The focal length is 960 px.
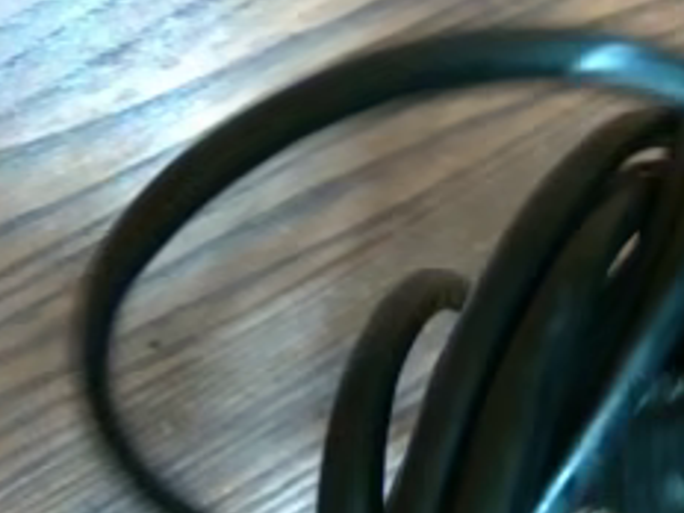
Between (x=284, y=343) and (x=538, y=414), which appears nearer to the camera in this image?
(x=538, y=414)

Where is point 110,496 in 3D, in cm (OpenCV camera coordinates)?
(-4.8, 5.0, 20.0)

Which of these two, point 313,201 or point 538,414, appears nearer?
point 538,414

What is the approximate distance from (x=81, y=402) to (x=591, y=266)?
5.47 inches

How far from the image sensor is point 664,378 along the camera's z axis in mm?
103

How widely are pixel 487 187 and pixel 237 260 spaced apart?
61 mm

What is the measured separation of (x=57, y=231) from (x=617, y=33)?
13.8 centimetres

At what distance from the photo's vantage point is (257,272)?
0.682 ft

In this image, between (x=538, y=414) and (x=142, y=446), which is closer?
(x=538, y=414)

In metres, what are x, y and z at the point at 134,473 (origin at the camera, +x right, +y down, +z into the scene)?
(-0.044, 0.046, 0.201)

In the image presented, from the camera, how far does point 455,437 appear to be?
2.96 inches

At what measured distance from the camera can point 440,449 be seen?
0.245 ft

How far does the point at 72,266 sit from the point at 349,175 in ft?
0.202

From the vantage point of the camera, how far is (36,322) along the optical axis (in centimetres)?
19.4

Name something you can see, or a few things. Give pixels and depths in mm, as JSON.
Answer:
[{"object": "coil", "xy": [467, 428], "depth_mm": 76}]

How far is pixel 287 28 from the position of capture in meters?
0.207

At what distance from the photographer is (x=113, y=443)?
20.0 cm

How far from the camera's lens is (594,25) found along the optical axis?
231 mm
